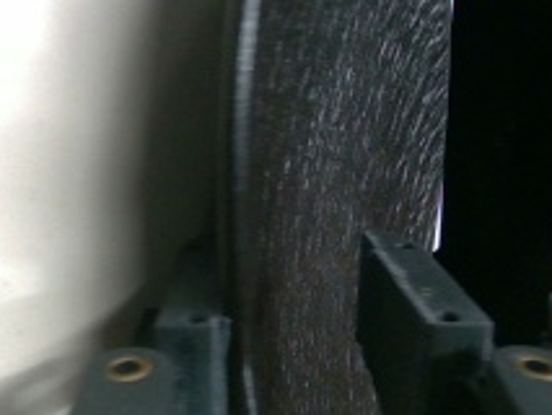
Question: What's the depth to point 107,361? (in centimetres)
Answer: 6.9

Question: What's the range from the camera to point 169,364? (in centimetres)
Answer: 6.8

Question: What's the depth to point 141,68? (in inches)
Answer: 3.5

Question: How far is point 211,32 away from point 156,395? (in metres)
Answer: 0.059

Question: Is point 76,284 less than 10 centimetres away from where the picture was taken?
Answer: yes

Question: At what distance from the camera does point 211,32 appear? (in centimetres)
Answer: 9.3

